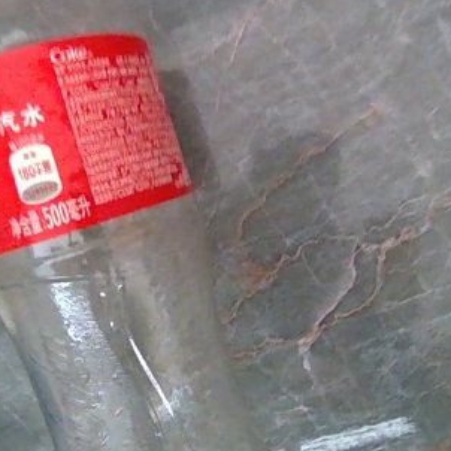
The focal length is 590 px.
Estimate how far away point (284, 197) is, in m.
0.191
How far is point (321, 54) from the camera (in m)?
0.190
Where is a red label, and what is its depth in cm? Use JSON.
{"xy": [58, 145], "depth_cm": 13.7}
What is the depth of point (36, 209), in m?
0.136
